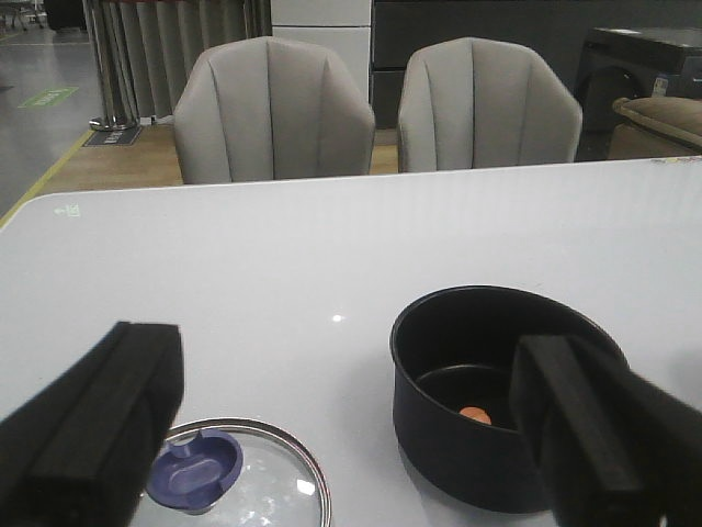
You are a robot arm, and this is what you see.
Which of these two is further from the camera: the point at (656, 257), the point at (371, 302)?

The point at (656, 257) is deeper.

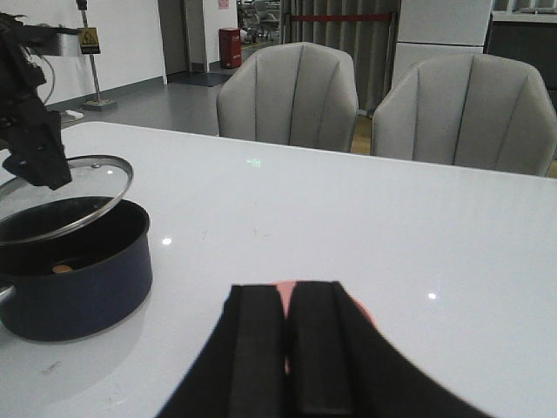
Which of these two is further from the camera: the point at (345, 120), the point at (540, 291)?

The point at (345, 120) is deeper.

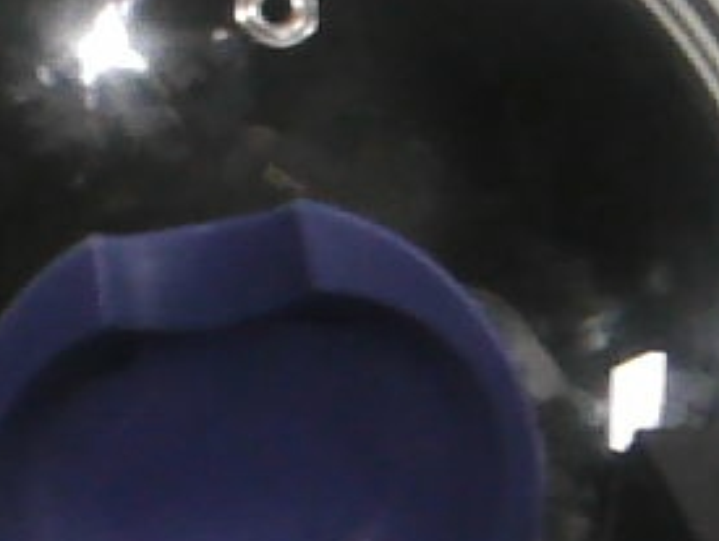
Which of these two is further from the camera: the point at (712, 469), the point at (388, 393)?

The point at (388, 393) is deeper.

